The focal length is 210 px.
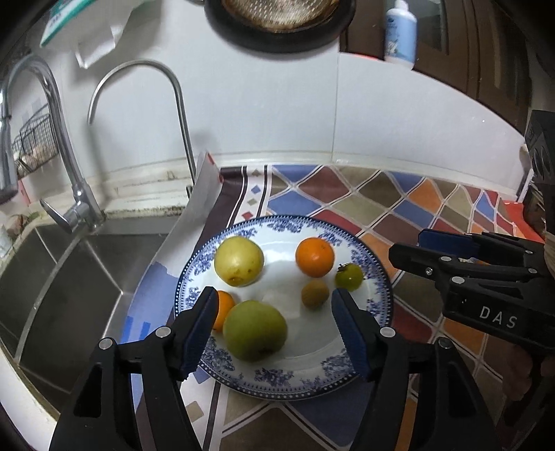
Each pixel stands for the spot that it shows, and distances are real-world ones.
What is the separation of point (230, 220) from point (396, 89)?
0.362 m

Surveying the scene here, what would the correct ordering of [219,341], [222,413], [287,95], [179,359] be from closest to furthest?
[179,359] < [222,413] < [219,341] < [287,95]

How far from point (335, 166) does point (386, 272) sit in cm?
21.1

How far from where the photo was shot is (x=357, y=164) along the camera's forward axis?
1.155 feet

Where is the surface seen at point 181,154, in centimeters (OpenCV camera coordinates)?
(-17.6, -15.2, 35.3)

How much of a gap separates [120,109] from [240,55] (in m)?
0.251

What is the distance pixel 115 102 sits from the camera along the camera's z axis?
263 millimetres

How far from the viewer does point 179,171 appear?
36.5 centimetres

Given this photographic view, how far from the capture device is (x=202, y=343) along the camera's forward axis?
84mm

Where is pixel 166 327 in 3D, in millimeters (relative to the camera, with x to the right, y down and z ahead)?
(-45, 38, 75)

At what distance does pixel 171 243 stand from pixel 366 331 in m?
0.229

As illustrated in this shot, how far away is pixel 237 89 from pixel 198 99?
67 mm

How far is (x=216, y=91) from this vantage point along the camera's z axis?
0.917ft

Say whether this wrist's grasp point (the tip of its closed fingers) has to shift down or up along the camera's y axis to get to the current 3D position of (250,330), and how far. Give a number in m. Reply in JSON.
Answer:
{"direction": "down", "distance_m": 0.029}

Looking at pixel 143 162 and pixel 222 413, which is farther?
pixel 143 162

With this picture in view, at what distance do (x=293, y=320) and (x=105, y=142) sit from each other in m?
0.487

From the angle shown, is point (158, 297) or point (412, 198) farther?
point (412, 198)

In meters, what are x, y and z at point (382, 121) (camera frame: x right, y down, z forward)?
(0.190, -0.202, 0.305)

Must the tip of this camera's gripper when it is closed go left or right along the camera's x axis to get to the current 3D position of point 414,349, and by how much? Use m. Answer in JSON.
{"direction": "right", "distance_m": 0.057}

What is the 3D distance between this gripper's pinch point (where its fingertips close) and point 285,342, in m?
0.067

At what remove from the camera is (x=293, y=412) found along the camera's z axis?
0.397 ft

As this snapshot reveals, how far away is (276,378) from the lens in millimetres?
136

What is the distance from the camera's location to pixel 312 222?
0.274 meters

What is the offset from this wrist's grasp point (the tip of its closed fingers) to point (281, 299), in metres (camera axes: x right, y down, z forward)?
(0.007, 0.027, 0.070)

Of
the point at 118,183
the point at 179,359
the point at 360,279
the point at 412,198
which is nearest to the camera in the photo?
the point at 179,359

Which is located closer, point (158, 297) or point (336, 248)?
point (158, 297)

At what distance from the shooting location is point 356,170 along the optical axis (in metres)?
0.344
